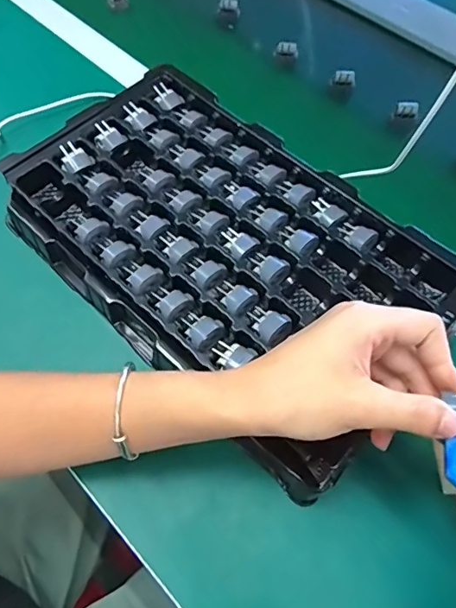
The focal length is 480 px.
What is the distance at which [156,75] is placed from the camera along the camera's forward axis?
1.505 ft

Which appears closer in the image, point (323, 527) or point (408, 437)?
point (323, 527)

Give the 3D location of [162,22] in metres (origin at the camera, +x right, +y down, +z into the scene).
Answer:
(-0.198, -0.854, 1.433)

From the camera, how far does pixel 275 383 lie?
262 millimetres

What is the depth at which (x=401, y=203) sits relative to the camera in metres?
0.632

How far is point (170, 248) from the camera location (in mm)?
389

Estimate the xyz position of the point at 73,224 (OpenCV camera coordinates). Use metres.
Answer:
(-0.125, -0.064, 0.386)

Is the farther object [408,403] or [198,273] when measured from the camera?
[198,273]

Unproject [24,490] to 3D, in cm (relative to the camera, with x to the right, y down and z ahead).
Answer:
(-19.6, 17.9, 46.1)

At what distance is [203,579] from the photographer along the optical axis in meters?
0.323

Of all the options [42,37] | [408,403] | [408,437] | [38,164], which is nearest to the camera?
[408,403]

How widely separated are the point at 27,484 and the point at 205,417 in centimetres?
28.9

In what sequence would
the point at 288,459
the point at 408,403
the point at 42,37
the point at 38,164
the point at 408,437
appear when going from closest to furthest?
the point at 408,403
the point at 288,459
the point at 408,437
the point at 38,164
the point at 42,37

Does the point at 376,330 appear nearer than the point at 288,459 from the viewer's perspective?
Yes

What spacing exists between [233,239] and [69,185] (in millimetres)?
149

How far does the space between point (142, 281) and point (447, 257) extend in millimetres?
236

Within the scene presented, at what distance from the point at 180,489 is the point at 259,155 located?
287 millimetres

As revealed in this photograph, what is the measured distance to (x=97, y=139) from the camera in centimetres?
42.5

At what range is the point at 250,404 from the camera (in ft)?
0.856

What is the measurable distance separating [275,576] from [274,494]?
0.050 metres

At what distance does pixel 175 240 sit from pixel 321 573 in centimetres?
26.1

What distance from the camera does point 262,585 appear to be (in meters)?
0.324

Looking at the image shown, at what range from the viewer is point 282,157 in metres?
0.430
